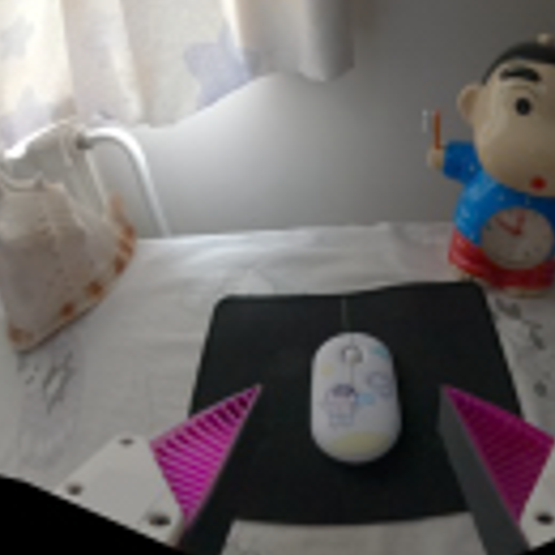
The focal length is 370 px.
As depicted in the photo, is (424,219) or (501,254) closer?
(501,254)

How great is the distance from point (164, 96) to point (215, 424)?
0.417 meters

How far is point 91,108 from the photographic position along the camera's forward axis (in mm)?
499

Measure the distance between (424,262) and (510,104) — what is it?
0.182 metres

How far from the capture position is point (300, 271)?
36.5 cm

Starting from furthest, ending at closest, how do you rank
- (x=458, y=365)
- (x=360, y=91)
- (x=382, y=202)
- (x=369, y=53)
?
(x=382, y=202)
(x=360, y=91)
(x=369, y=53)
(x=458, y=365)

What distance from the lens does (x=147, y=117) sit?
45.9 cm

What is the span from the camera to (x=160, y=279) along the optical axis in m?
0.389

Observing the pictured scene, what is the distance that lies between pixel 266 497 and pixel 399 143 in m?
0.534

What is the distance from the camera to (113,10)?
0.374 m

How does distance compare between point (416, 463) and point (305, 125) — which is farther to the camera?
point (305, 125)

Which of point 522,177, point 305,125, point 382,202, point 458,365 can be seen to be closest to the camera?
point 522,177

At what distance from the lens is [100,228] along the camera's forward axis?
39.5 cm

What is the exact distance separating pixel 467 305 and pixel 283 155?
41.6cm

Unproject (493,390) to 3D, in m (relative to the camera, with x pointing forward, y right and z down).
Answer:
(0.237, 0.156, 0.089)

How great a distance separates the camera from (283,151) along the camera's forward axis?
0.600m

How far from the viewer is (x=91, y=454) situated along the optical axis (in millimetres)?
251

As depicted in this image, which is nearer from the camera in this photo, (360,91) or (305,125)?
(360,91)

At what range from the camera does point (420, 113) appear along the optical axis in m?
0.508

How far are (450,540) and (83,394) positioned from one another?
1.021 feet

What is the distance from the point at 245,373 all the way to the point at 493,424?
0.211m

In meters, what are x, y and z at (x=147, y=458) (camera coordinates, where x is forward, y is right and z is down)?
(0.098, -0.042, 0.054)

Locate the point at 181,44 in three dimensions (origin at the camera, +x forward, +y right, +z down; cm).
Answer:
(37.9, -13.1, -27.3)
